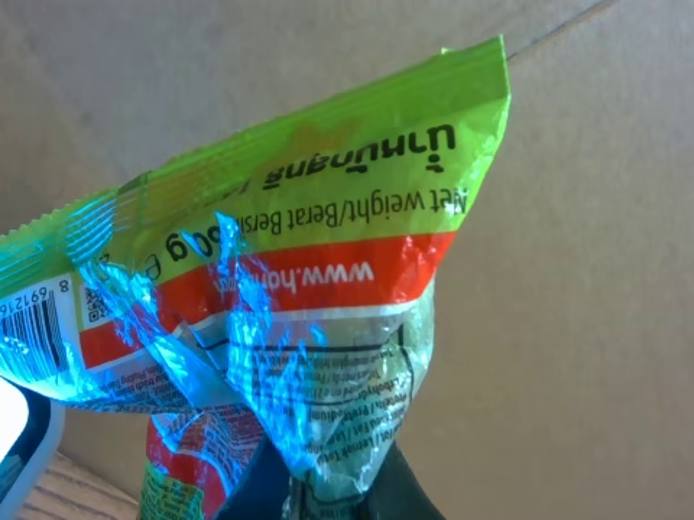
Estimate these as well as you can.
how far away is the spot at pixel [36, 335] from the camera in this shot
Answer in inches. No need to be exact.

4 inches

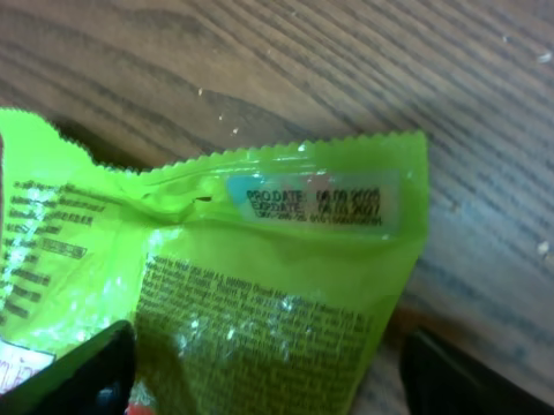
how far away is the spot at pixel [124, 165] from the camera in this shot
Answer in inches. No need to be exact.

5 inches

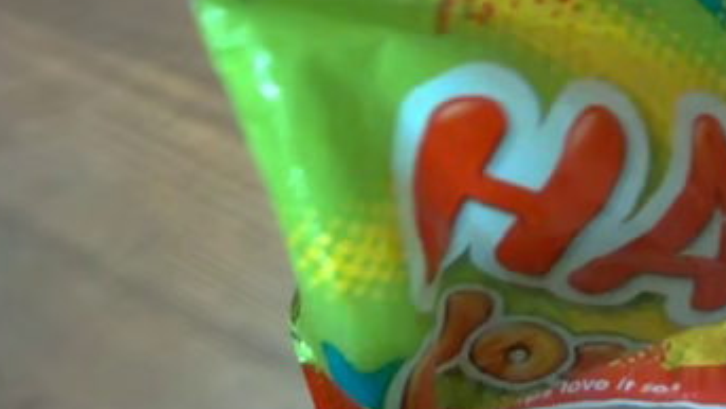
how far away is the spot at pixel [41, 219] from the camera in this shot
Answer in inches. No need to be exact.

10 inches

